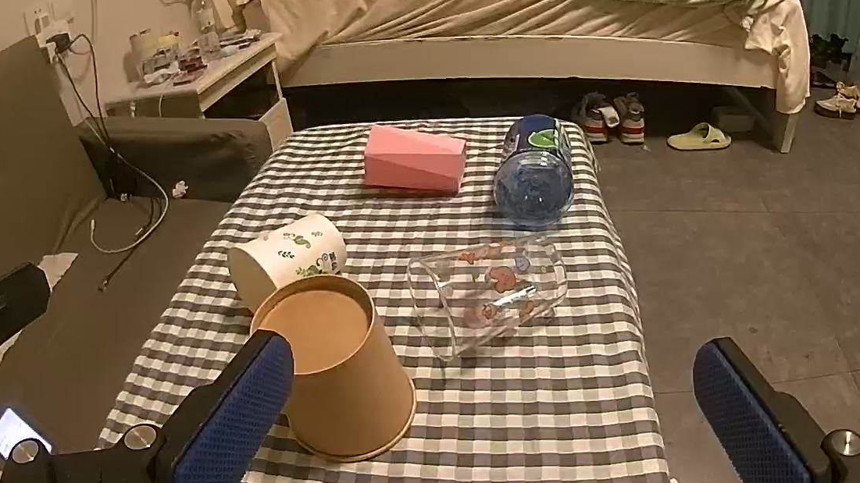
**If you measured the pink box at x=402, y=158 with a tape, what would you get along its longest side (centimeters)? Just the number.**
9.8

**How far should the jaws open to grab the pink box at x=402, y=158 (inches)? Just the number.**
2.2

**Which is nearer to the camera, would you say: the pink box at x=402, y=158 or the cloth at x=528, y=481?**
cloth

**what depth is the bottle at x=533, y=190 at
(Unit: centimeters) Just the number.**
42.2

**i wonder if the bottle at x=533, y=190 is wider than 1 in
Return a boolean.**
true

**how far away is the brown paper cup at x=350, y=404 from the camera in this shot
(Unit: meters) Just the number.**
0.232

